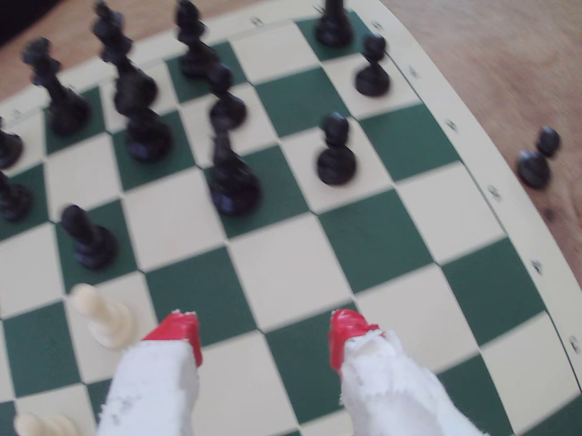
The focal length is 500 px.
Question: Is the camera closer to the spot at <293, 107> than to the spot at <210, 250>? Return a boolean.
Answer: False

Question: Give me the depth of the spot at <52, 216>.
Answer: 20.6 centimeters.

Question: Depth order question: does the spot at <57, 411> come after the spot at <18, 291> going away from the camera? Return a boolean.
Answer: False

